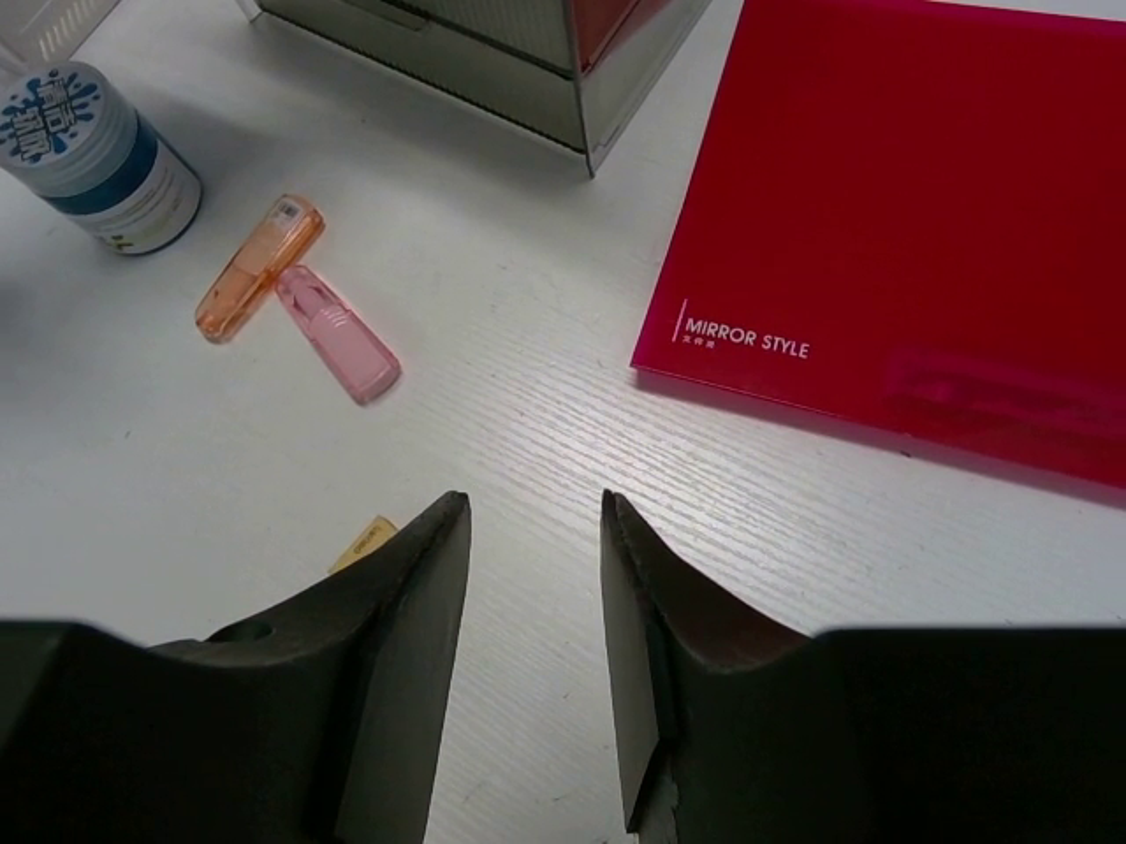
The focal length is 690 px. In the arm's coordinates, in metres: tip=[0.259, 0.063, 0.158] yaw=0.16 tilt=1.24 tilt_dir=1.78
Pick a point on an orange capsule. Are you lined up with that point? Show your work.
Orange capsule: pixel (257, 264)
Where the gripper would land, going straight down: (592, 593)
Error right in the picture ≈ -0.168 m
Error up in the picture ≈ 0.162 m
Picture right, in the arm's axes = (cos(yaw), sin(yaw)) = (cos(0.16), sin(0.16)) = (0.987, 0.159)
Picture up, in the arm's axes = (-sin(yaw), cos(yaw)) = (-0.159, 0.987)
Move = error right × picture right + error up × picture up = -0.168 × (0.987, 0.159) + 0.162 × (-0.159, 0.987) = (-0.192, 0.133) m
Goal = tip + move = (0.259, 0.063) + (-0.192, 0.133) = (0.067, 0.196) m
Distance to move = √((-0.192)² + 0.133²) = 0.234 m
Lined up (within 0.02 m)? 0.234 ≥ 0.02, so no
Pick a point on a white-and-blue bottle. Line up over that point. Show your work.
White-and-blue bottle: pixel (97, 159)
Where the gripper would land, going straight down: (592, 593)
Error right in the picture ≈ -0.225 m
Error up in the picture ≈ 0.190 m
Picture right, in the arm's axes = (cos(yaw), sin(yaw)) = (cos(0.16), sin(0.16)) = (0.987, 0.159)
Picture up, in the arm's axes = (-sin(yaw), cos(yaw)) = (-0.159, 0.987)
Move = error right × picture right + error up × picture up = -0.225 × (0.987, 0.159) + 0.190 × (-0.159, 0.987) = (-0.252, 0.152) m
Goal = tip + move = (0.259, 0.063) + (-0.252, 0.152) = (0.007, 0.215) m
Distance to move = √((-0.252)² + 0.152²) = 0.294 m
Lined up already (within 0.02 m)? 0.294 ≥ 0.02, so no
